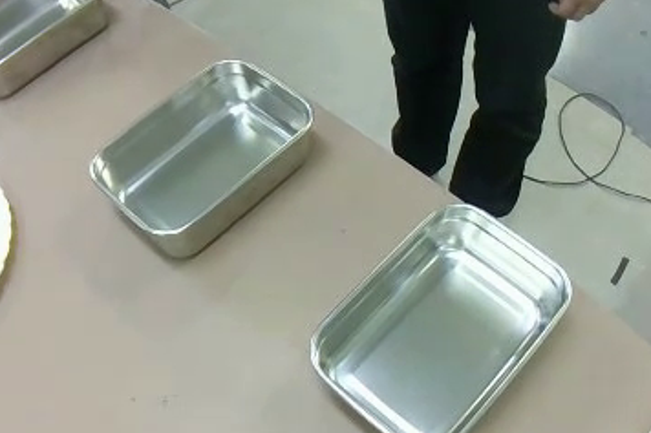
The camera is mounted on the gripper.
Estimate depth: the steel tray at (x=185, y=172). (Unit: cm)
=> 62.0 centimetres
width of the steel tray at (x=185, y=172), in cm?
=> 19.0 centimetres
